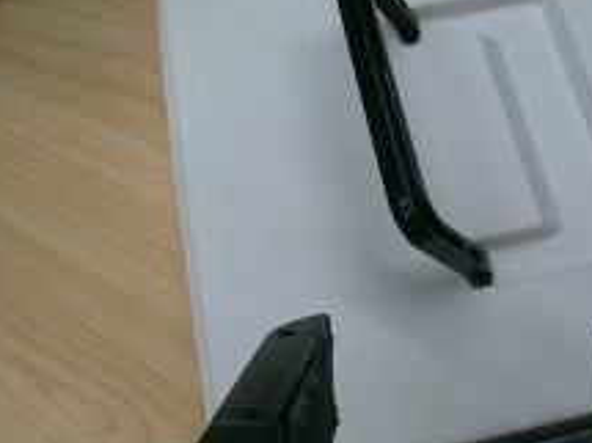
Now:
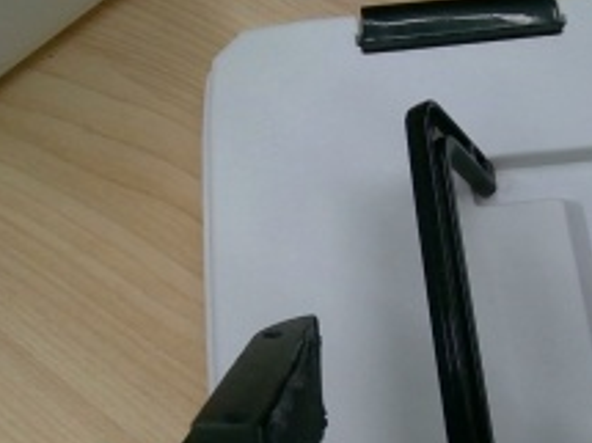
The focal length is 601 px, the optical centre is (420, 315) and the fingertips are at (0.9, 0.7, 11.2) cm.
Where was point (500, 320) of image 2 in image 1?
[434, 132]
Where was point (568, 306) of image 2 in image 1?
[494, 120]
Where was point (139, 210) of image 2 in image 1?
[108, 103]
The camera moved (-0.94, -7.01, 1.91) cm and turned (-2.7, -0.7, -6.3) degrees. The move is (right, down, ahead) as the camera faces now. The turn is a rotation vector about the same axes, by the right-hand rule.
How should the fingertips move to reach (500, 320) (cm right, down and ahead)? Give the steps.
In image 1: (434, 132)
Lens distortion: small
Without the rotation = (434, 132) rotated by (2.7, 0.7, 6.3) degrees = (464, 104)
Disparity in y = 104 - 320 = -216 px
Pixels from centre = 104 - 315 = -211 px
Depth = (focal length · move down - pixels from centre · move ahead) / disparity = (601 · (-7.01) - (-211) · 1.91) / (-216) = (-4213.01 - (-403.01)) / (-216) = -3810 / (-216) = 17.6 cm
Right of the camera = (x - centre x) · depth / focal length = (500 - 420) · 17.6 / 601 = 2.3 cm
Down from the camera = (y - centre y) · depth / focal length = (320 - 315) · 17.6 / 601 = 0.1 cm
Offset = (right, down, depth) - fingertips = (2.3, 0.1, 17.6) - (0.9, 0.7, 11.2) = (1.4, -0.6, 6.4) cm
Between the fingers? no
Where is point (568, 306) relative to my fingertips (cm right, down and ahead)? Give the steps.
In image 1: (494, 120)
Lens distortion: small
Without the rotation = (494, 120) rotated by (2.7, 0.7, 6.3) degrees = (526, 98)
Disparity in y = 98 - 306 = -208 px
Pixels from centre = 98 - 315 = -217 px
Depth = (focal length · move down - pixels from centre · move ahead) / disparity = (601 · (-7.01) - (-217) · 1.91) / (-208) = (-4213.01 - (-414.47)) / (-208) = -3798.54 / (-208) = 18.3 cm
Right of the camera = (x - centre x) · depth / focal length = (568 - 420) · 18.3 / 601 = 4.5 cm
Down from the camera = (y - centre y) · depth / focal length = (306 - 315) · 18.3 / 601 = -0.3 cm
Offset = (right, down, depth) - fingertips = (4.5, -0.3, 18.3) - (0.9, 0.7, 11.2) = (3.6, -1.0, 7.1) cm
Between the fingers? no
